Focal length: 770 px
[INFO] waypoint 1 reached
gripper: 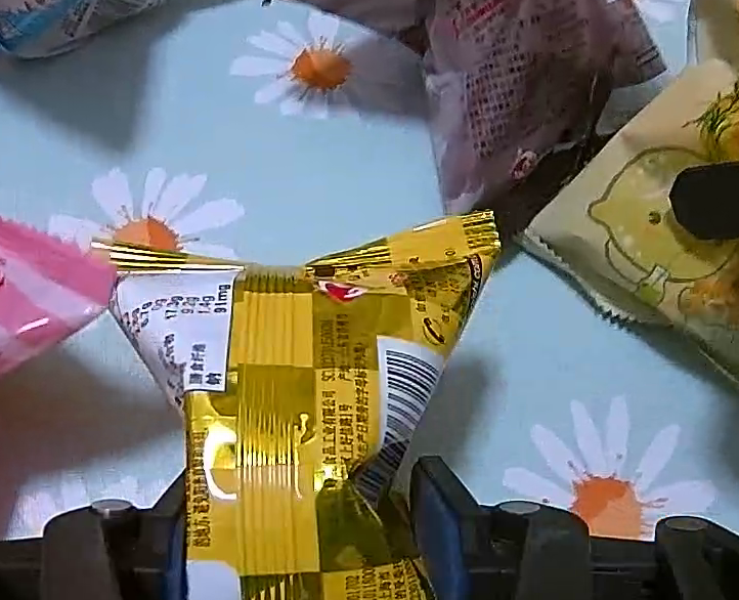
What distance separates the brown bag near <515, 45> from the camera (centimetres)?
21
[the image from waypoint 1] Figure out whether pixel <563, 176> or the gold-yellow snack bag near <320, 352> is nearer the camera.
gold-yellow snack bag near <320, 352>
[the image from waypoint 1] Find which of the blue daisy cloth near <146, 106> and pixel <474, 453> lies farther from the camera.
blue daisy cloth near <146, 106>
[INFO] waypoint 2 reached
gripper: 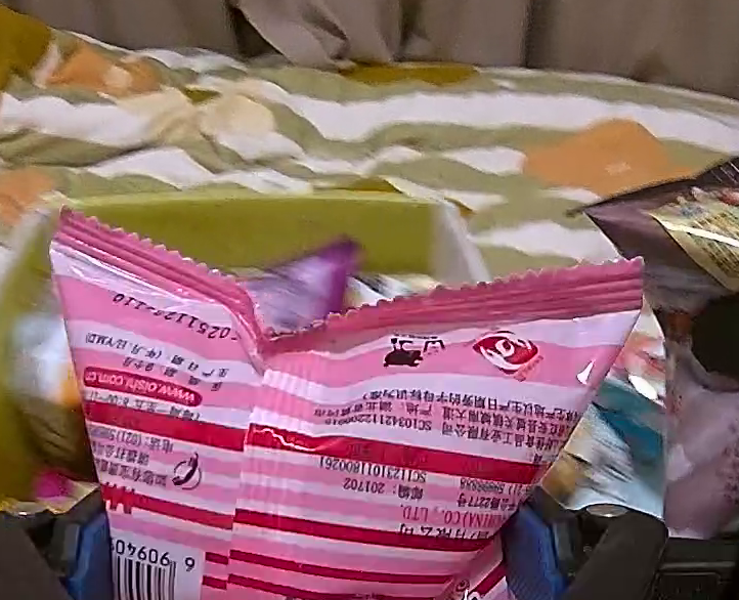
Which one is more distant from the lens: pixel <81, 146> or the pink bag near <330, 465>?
pixel <81, 146>
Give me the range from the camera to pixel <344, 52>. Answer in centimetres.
139
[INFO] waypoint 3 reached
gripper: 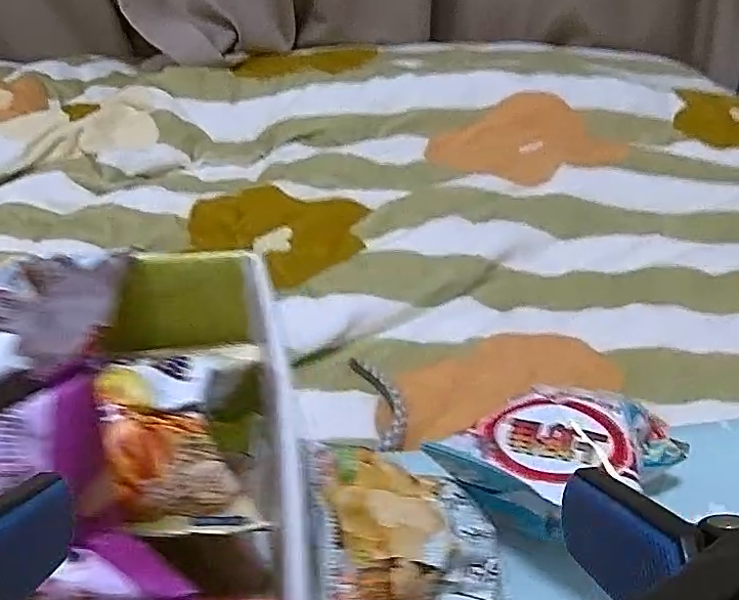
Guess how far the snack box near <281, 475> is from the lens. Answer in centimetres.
28
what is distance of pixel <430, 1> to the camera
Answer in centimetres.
139
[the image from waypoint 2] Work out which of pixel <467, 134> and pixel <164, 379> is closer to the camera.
pixel <164, 379>
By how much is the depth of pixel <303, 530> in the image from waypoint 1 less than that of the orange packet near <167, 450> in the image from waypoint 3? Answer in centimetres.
19
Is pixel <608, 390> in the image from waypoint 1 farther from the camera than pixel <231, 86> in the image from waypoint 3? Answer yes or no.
no
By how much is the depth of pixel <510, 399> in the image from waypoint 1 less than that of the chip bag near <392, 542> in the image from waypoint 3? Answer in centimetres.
12
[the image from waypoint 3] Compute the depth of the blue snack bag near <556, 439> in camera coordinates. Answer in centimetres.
35
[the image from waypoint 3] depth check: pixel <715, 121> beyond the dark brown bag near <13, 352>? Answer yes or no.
yes
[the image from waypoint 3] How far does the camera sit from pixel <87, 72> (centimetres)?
127
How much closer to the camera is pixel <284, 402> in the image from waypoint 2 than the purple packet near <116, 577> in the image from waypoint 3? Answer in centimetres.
11
